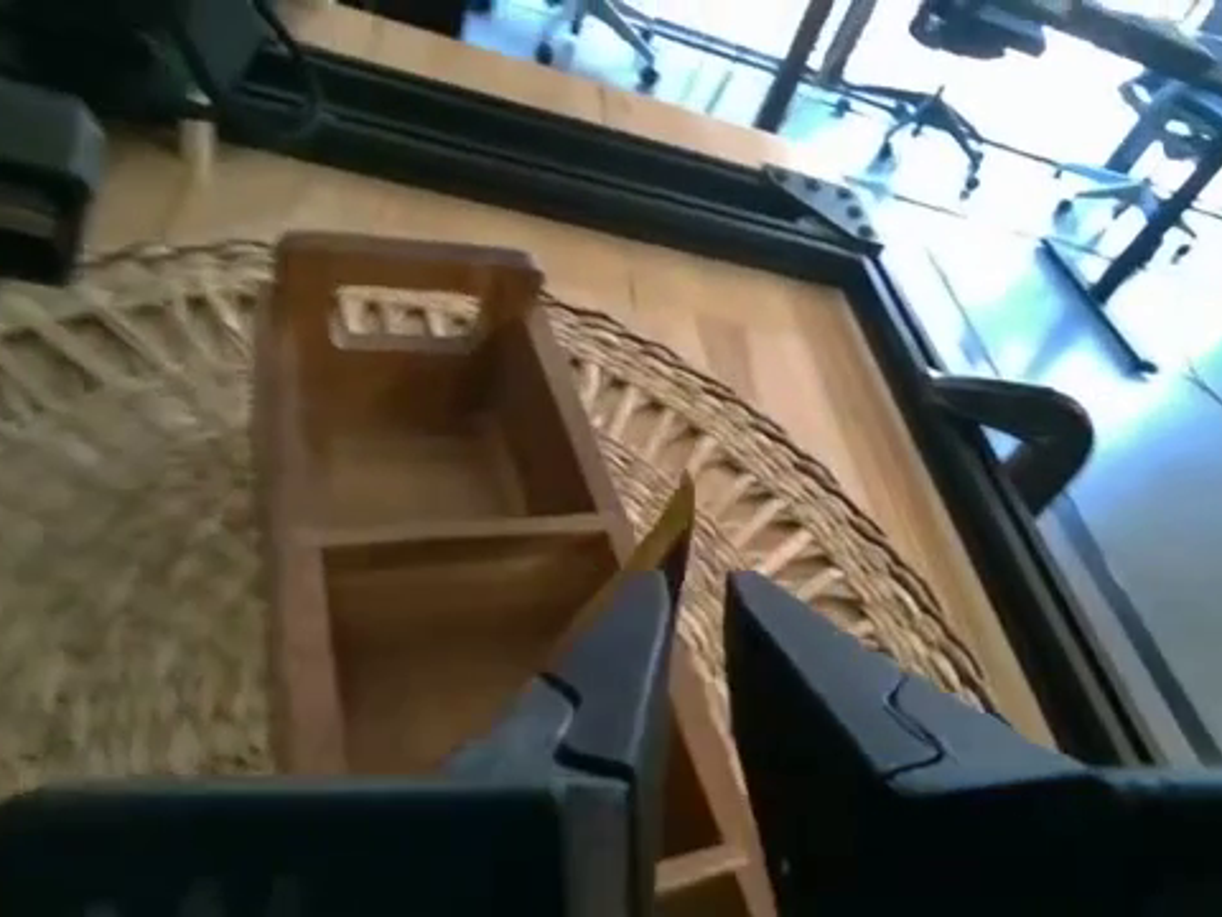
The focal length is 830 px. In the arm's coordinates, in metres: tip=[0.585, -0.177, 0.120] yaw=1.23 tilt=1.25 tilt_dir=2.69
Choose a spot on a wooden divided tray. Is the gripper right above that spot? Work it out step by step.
Wooden divided tray: pixel (446, 526)
Where the gripper would land: (523, 912)
Offset right in the picture ≈ -0.035 m
Offset up in the picture ≈ 0.057 m
Picture right, in the arm's axes = (cos(yaw), sin(yaw)) = (cos(1.23), sin(1.23)) = (0.334, 0.942)
Picture up, in the arm's axes = (-sin(yaw), cos(yaw)) = (-0.942, 0.334)
Move = offset right · picture right + offset up · picture up = -0.035 · (0.334, 0.942) + 0.057 · (-0.942, 0.334) = (-0.065, -0.014) m
New position = tip + move = (0.585, -0.177) + (-0.065, -0.014) = (0.520, -0.191) m
Distance to move = √((-0.065)² + (-0.014)²) = 0.066 m
Lined up (within 0.02 m)? 0.066 ≥ 0.02, so no
